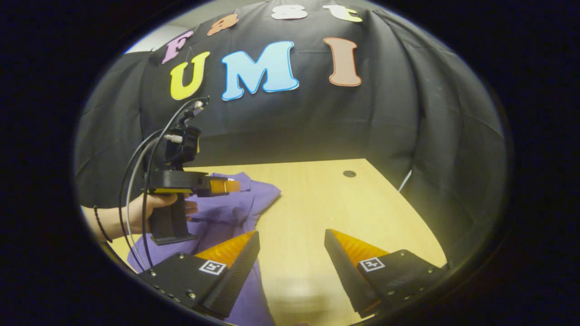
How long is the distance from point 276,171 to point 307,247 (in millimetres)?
381

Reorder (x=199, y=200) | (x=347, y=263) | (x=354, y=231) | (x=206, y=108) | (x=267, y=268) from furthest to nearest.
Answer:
(x=206, y=108), (x=199, y=200), (x=354, y=231), (x=267, y=268), (x=347, y=263)

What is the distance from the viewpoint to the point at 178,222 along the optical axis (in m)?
0.17

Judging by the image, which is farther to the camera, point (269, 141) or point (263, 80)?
point (269, 141)

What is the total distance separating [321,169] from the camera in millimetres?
571

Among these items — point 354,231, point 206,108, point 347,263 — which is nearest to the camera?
point 347,263

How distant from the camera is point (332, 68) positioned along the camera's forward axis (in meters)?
0.45

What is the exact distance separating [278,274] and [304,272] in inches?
2.01

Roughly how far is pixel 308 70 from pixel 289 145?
382 mm

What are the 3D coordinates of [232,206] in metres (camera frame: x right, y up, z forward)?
(-0.167, -0.126, 0.373)

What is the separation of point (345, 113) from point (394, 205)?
1.494 ft

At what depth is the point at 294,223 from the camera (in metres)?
0.33

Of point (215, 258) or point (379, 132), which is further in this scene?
point (379, 132)

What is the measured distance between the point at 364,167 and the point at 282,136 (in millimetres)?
381

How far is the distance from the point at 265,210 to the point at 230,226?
11.1cm

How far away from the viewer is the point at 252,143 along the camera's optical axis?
632mm

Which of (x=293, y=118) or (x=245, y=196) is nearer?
(x=245, y=196)

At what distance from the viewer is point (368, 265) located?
0.06 meters

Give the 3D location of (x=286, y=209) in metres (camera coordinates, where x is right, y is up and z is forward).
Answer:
(-0.012, -0.132, 0.385)

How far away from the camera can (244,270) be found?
8.2 centimetres

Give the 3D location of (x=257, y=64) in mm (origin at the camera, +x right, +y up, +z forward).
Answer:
(-144, 494, 454)

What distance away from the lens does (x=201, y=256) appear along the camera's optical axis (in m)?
0.08

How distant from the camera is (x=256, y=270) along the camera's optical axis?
8.21 inches
